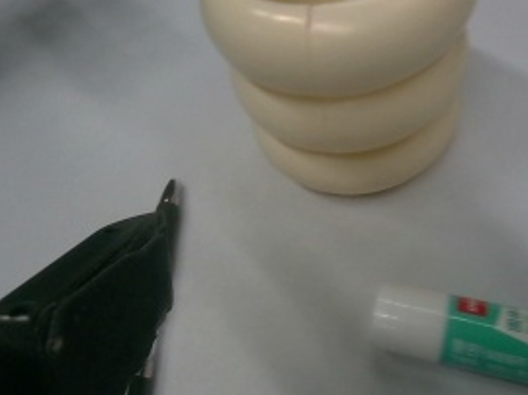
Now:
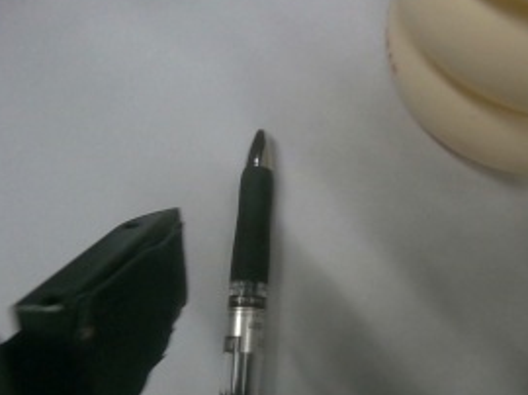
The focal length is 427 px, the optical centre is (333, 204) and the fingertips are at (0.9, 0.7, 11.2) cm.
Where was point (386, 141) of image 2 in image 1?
[258, 183]
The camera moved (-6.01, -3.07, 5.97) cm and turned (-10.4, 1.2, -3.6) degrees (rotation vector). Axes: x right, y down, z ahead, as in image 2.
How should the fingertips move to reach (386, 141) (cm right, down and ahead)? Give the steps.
Same point in image 1: (258, 183)
Lens distortion: small
Corrected for the turn = (258, 183) rotated by (10.4, -1.2, 3.6) degrees = (251, 98)
Disparity in x = 251 - 386 = -135 px
Pixels from centre = 251 - 333 = -82 px
Depth = (focal length × move right - pixels from centre × move ahead) / disparity = (427 × (-6.01) - (-82) × 5.97) / (-135) = (-2566.27 - (-489.54)) / (-135) = -2076.73 / (-135) = 15.4 cm
Right of the camera = (x - centre x) × depth / focal length = (386 - 333) × 15.4 / 427 = 1.9 cm
Down from the camera = (y - centre y) × depth / focal length = (141 - 204) × 15.4 / 427 = -2.3 cm
Offset = (right, down, depth) - fingertips = (1.9, -2.3, 15.4) - (0.9, 0.7, 11.2) = (1.0, -3.0, 4.2) cm
If I closed now, would that point be between the fingertips? no
